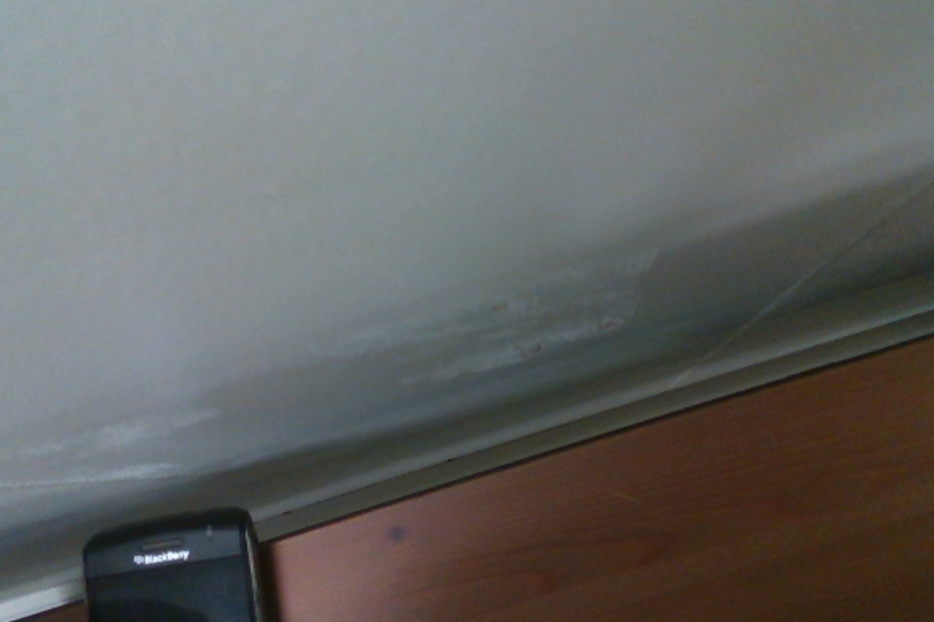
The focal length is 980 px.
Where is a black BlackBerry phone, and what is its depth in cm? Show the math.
Pixel: (178, 598)
Edges: (87, 610), (257, 593)
Span in pixels = sqrt((257 - 87)**2 + (610 - 593)**2) = 171 px
Actual span ~ 5.5 cm
Depth = focal length * actual span / span in pixels = 980 * 5.5 / 171 = 31.5 cm
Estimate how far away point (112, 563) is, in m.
0.320
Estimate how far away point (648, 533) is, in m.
0.318
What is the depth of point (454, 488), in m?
0.326
